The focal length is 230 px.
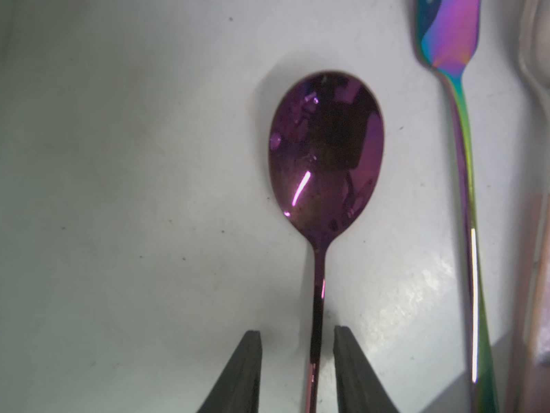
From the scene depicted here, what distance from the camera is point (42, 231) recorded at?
0.10 metres

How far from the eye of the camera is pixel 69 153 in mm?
93

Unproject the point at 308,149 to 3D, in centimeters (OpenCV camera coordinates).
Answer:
(1.2, -1.9, 8.3)

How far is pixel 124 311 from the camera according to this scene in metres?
0.10

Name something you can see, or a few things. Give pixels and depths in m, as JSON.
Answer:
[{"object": "rainbow fork", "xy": [461, 143], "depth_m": 0.082}, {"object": "purple spoon", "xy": [326, 150], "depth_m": 0.082}]

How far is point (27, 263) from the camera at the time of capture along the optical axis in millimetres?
99

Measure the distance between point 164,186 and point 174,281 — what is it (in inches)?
1.42

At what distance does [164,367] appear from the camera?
0.10 metres

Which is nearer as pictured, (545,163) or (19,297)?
(545,163)

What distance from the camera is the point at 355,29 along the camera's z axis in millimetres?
80

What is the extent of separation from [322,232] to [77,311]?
4.22 inches

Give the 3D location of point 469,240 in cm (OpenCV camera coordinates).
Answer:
(7.4, 1.2, 8.5)

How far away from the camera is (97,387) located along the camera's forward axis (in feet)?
0.34

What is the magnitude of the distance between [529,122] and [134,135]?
145 mm

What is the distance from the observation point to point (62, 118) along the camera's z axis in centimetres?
9.1

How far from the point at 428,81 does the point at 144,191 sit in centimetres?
11.2
